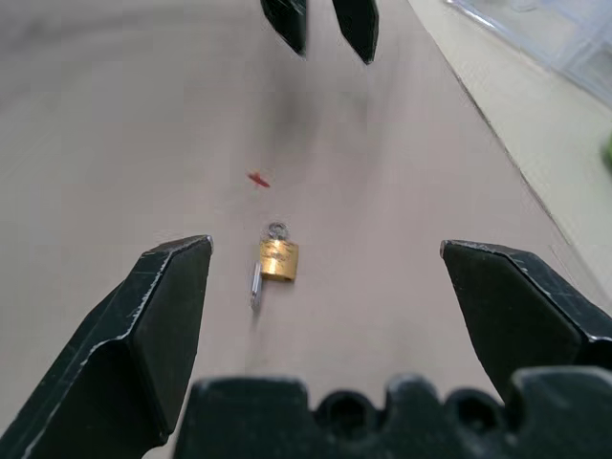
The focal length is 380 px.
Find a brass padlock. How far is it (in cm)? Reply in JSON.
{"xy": [279, 252], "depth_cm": 22.4}
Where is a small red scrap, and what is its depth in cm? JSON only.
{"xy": [253, 176], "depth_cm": 25.4}
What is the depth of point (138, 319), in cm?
6.0
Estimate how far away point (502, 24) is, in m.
0.395
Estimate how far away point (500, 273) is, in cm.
7.6
